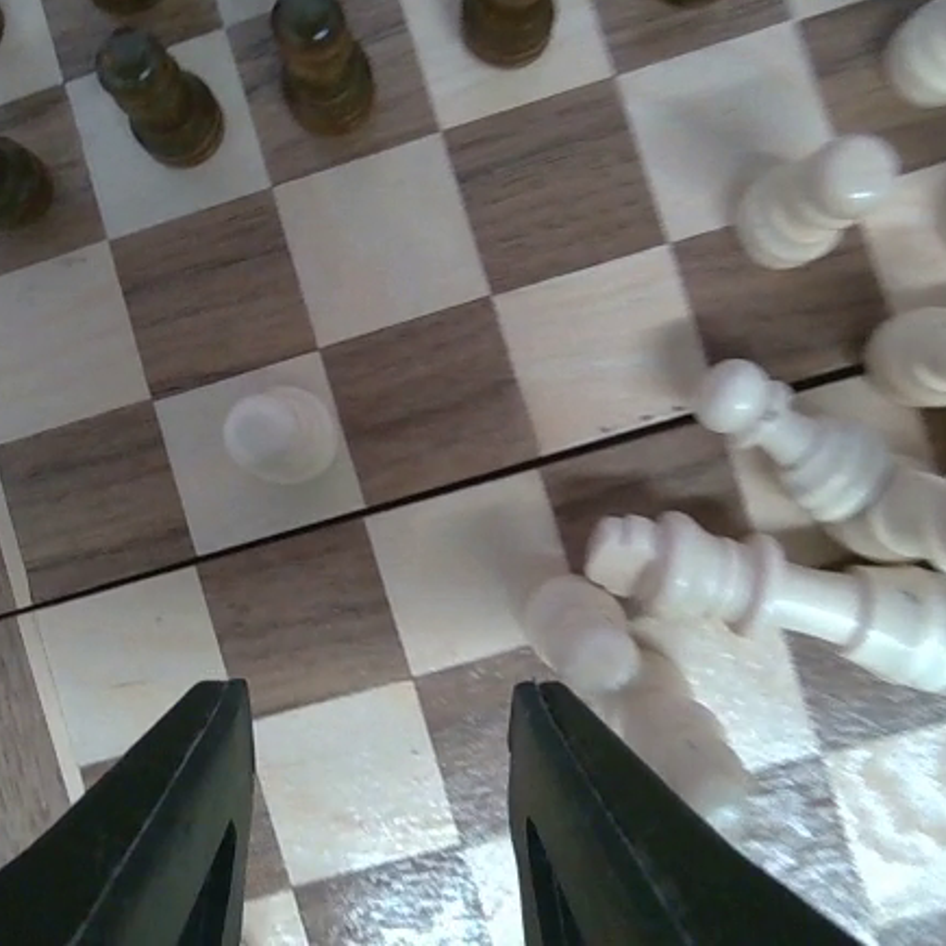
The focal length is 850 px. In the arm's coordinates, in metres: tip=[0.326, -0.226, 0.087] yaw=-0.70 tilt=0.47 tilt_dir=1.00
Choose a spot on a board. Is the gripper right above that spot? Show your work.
Board: at (503, 277)
Going straight down, the gripper lands at: (402, 641)
Offset right in the picture ≈ 0.017 m
Offset up in the picture ≈ 0.062 m
Picture right, in the arm's axes = (cos(yaw), sin(yaw)) = (cos(-0.70), sin(-0.70)) = (0.765, -0.644)
Picture up, in the arm's axes = (-sin(yaw), cos(yaw)) = (0.644, 0.765)
Move = offset right * picture right + offset up * picture up = 0.017 * (0.765, -0.644) + 0.062 * (0.644, 0.765) = (0.053, 0.036) m
New position = tip + move = (0.326, -0.226) + (0.053, 0.036) = (0.379, -0.190) m
Distance to move = sqrt(0.053^2 + 0.036^2) = 0.064 m
Lined up (within 0.02 m)? 0.064 >= 0.02, so no
